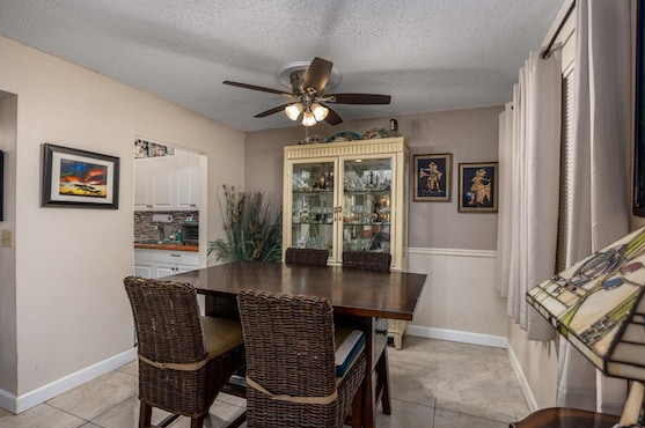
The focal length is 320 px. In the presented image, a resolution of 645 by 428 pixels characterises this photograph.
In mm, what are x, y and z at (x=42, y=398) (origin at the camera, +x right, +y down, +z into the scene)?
(-1939, 1281, 2181)

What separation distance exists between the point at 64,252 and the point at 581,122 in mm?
3135

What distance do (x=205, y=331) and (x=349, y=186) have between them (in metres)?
2.15

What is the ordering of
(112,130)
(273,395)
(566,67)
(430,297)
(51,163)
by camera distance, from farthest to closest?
(430,297) > (112,130) > (51,163) > (566,67) > (273,395)

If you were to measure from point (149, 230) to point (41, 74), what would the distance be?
9.48 feet

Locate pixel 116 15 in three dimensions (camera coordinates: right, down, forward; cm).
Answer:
(-115, -111, 179)

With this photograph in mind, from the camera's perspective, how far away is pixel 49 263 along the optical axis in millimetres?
2234

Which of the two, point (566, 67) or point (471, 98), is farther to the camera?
point (471, 98)

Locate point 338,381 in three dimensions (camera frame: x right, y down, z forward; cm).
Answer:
(7, 70, 131)

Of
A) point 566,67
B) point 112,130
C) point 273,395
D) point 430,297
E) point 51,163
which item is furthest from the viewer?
point 430,297

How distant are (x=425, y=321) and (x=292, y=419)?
247cm

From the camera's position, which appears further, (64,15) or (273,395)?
(64,15)

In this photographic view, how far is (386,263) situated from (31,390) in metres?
2.60

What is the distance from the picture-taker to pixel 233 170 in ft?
13.3

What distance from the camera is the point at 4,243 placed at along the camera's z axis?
213cm

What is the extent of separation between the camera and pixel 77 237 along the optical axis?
240 cm

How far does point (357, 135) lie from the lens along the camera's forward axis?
11.1 ft

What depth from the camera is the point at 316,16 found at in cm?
178

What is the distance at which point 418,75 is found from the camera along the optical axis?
2504 millimetres

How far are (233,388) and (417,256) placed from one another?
233 centimetres

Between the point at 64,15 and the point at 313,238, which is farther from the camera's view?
the point at 313,238

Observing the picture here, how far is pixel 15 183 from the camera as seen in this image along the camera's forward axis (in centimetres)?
208

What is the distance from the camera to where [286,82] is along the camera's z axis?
251cm
